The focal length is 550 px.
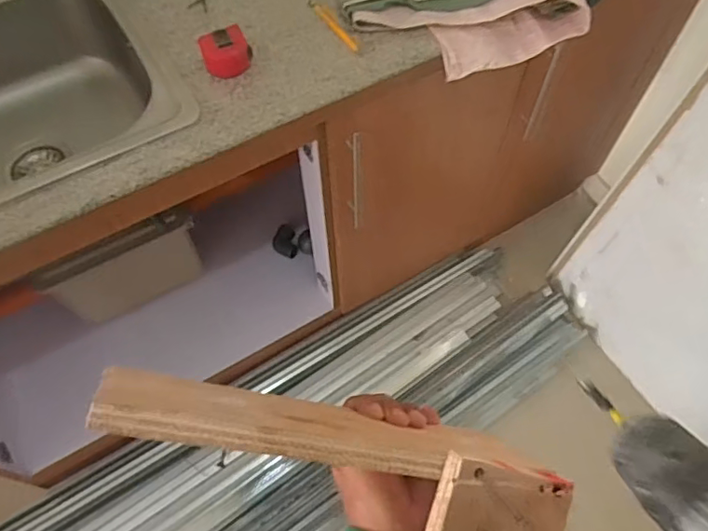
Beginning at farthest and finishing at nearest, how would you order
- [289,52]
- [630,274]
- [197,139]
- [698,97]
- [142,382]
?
[630,274] → [698,97] → [289,52] → [197,139] → [142,382]

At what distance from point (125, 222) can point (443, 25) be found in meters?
0.52

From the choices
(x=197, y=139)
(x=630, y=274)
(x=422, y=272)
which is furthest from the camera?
(x=422, y=272)

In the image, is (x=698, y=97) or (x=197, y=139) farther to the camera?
(x=698, y=97)

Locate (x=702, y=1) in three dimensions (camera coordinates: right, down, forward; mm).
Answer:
(707, -535, 1115)

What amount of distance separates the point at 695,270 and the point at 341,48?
0.88 metres

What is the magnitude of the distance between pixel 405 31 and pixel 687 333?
926 mm

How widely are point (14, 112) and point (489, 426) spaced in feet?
3.83

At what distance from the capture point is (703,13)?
3.704 feet

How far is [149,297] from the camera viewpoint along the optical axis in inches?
52.26

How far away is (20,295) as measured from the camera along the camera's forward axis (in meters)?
1.36

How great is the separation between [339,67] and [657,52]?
88.0 centimetres

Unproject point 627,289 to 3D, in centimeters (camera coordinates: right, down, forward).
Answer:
(64.0, 5.6, 128.8)

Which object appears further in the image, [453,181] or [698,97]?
[453,181]

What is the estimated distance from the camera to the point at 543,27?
2.607 ft

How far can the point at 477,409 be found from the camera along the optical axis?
1340mm

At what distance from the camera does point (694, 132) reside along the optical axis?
103.1 centimetres

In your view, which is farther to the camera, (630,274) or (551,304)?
(551,304)

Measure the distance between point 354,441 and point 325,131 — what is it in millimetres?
551

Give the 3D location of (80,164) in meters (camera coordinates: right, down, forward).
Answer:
(-0.327, -0.121, 0.659)

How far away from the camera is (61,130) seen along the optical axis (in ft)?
2.91

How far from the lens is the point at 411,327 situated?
1.37 metres

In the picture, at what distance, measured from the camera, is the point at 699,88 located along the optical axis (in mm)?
993
